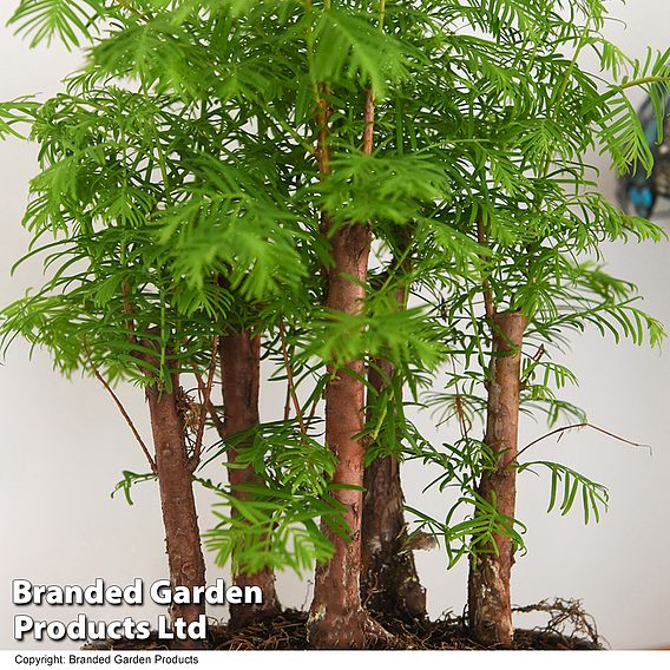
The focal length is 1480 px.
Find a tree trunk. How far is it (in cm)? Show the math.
Pixel: (350, 451)
Edges: (340, 645), (350, 224)
Span in the image = √((350 − 340)² + (645 − 224)²) = 421 px
Actual span ≈ 17.2 cm
Depth = focal length × actual span ÷ span in the image = 1480 × 17.2 ÷ 421 = 60.5 cm
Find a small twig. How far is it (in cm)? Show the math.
Pixel: (203, 411)
Edges: (192, 471), (216, 337)
Span in the image = √((216 − 192)² + (471 − 337)²) = 136 px
Actual span ≈ 5.7 cm
Depth = focal length × actual span ÷ span in the image = 1480 × 5.7 ÷ 136 = 62.0 cm
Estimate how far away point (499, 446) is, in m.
0.636
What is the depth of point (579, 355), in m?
0.828
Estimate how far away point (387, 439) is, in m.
0.603
